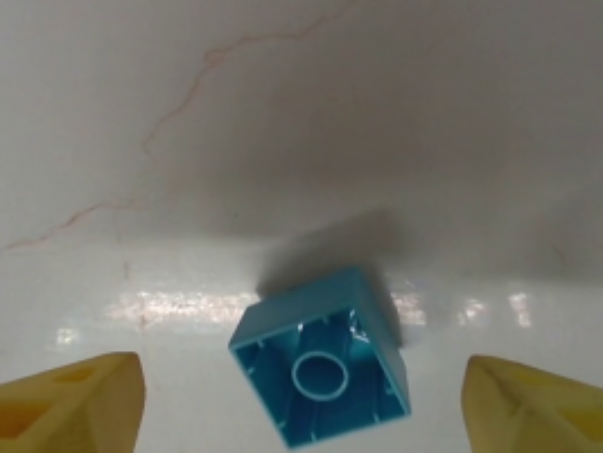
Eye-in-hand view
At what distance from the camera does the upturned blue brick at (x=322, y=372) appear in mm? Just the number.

111

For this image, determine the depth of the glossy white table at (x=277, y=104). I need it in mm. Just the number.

109

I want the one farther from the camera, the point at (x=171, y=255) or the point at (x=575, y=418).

point at (x=171, y=255)

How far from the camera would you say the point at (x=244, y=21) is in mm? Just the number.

104

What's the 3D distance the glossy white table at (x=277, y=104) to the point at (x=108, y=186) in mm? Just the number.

50

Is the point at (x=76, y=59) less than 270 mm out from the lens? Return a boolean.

true

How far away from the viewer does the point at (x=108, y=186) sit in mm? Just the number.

122

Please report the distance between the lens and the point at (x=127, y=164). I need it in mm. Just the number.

119

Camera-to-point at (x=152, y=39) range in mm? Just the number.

108

